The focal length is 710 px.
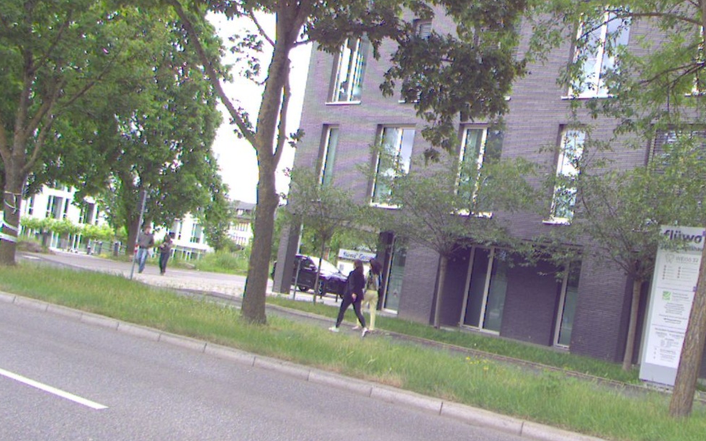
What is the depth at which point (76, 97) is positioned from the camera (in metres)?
20.6

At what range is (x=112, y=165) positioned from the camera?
36.5 meters

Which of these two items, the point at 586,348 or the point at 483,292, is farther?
the point at 483,292

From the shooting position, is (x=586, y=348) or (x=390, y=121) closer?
(x=586, y=348)

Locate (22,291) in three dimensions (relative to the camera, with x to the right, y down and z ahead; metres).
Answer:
(-5.87, 1.28, 13.81)

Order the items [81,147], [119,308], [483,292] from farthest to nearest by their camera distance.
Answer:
[81,147] → [483,292] → [119,308]

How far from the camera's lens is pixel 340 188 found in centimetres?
2214

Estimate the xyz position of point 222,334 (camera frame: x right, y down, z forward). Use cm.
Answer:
(-193, 167, 1102)

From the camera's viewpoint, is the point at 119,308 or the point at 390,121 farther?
the point at 390,121

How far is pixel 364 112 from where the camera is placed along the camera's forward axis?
993 inches

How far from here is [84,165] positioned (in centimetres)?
3382

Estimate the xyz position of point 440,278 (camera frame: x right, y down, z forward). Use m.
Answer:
(2.75, 1.75, 22.02)

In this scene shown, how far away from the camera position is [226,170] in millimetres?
40878

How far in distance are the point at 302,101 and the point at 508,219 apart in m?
10.4

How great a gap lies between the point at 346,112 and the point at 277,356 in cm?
1706

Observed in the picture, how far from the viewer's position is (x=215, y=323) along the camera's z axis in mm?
11809

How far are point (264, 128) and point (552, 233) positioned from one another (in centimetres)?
736

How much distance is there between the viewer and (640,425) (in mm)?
7018

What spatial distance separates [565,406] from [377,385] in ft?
7.26

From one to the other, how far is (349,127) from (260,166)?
13.2 meters

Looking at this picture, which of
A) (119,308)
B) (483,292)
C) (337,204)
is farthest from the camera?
(483,292)

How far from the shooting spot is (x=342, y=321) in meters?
16.2

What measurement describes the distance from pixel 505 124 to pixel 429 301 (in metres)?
11.5
